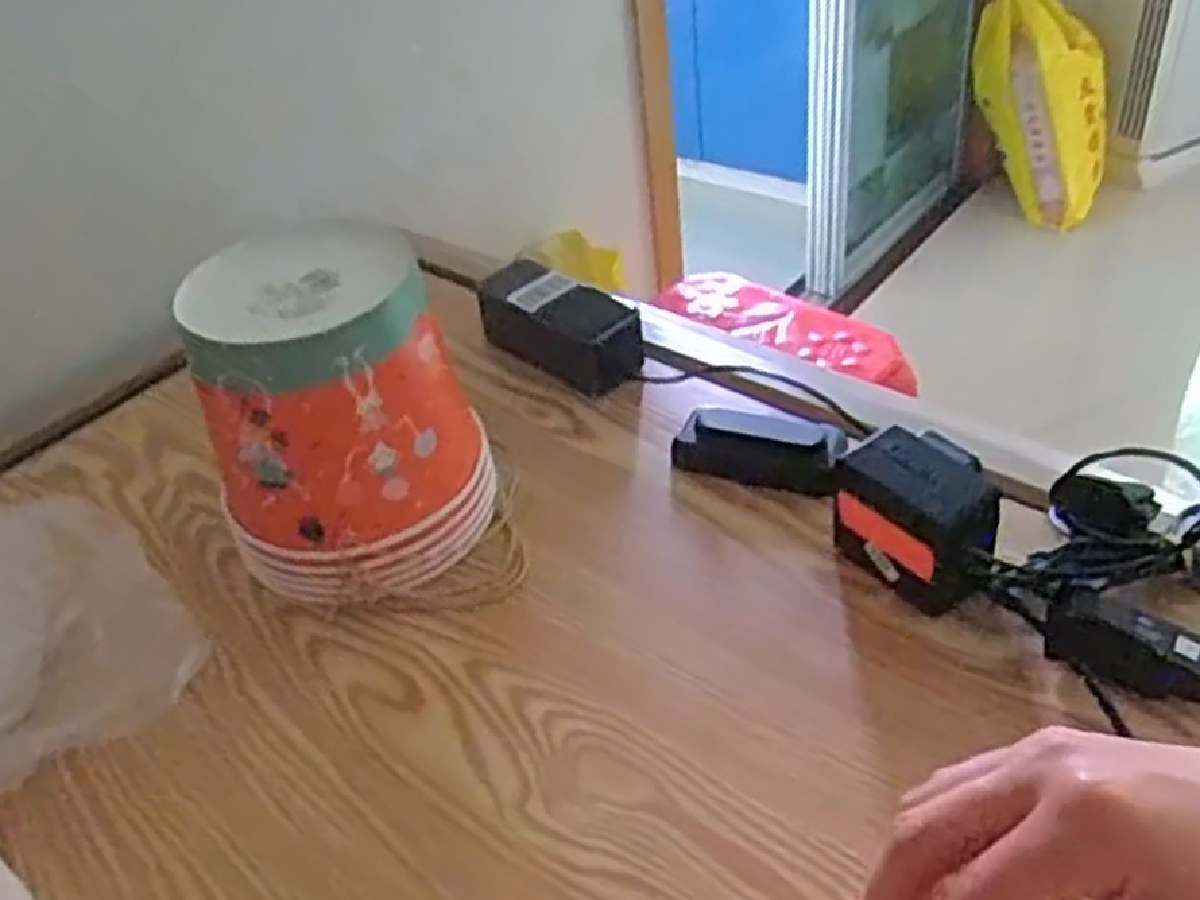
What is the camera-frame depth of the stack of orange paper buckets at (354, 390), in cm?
61.8
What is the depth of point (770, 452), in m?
0.645
